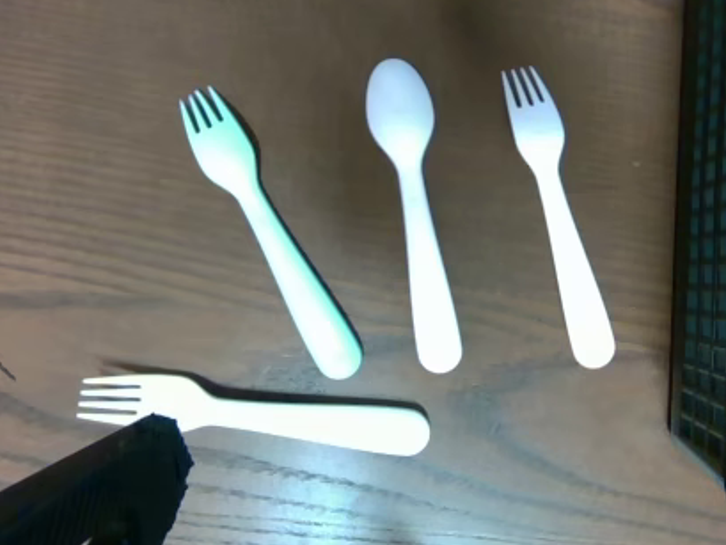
Operator: displacement to the fork @ x=533, y=110, fingertip origin, gripper axes
(Unit: inches) Reply in plain English.
Robot: 1.7 inches to the right, 0.1 inches up and 8.9 inches forward in the gripper frame.
Operator: Tell me the horizontal and vertical moves to align the end effector with the spoon @ x=398, y=102. (Unit: inches) Tell me briefly.
Robot: 1.0 inches to the left and 0.4 inches up.
Operator: How far must the end effector move forward until its tips are level with the spoon @ x=398, y=102? (Unit: inches) Tell me briefly.
Robot: Approximately 8.7 inches.
